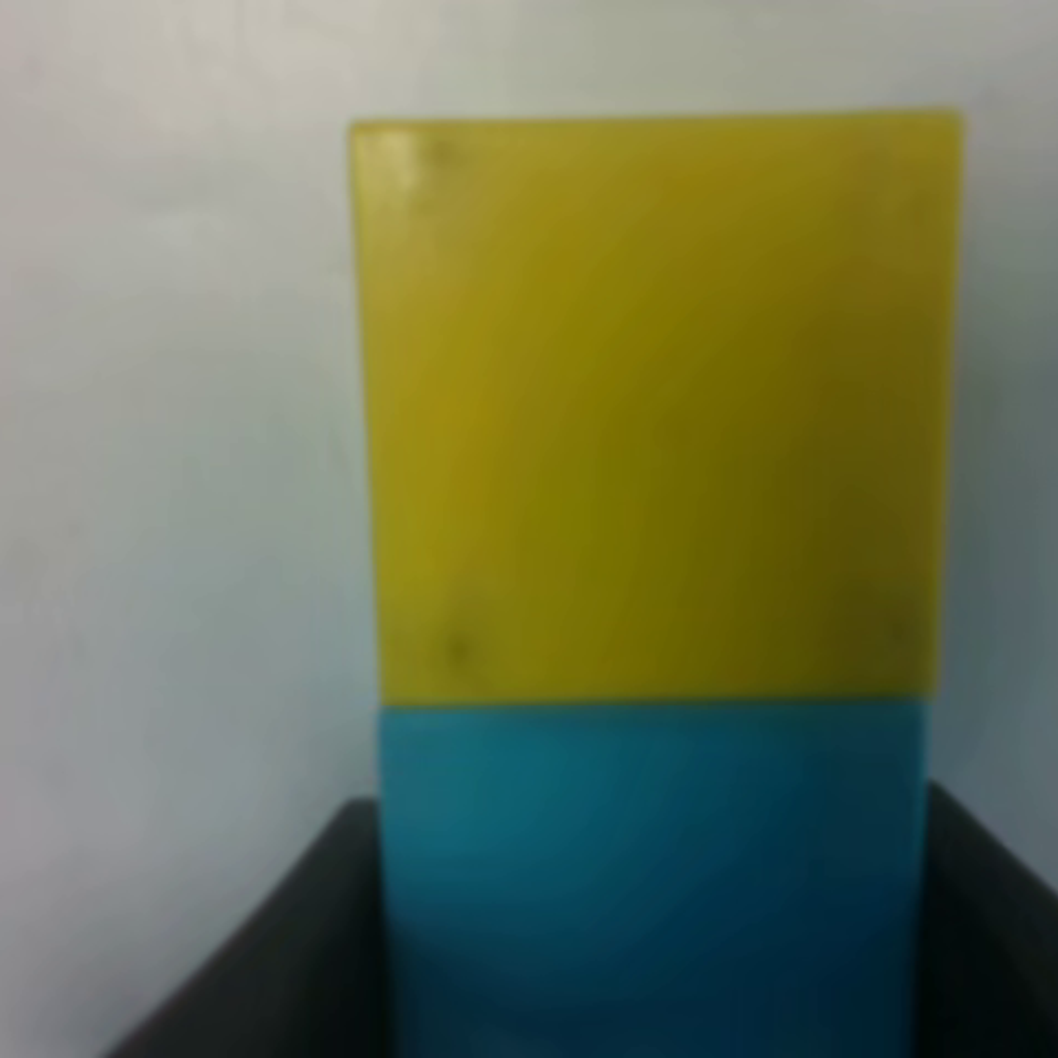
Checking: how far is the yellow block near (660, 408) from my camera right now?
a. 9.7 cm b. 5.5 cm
a. 9.7 cm
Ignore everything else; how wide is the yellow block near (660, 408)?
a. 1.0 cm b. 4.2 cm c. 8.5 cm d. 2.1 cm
b. 4.2 cm
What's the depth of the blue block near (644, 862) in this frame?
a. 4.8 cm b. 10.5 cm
b. 10.5 cm
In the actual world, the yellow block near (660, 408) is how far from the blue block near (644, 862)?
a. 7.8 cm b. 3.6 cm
b. 3.6 cm
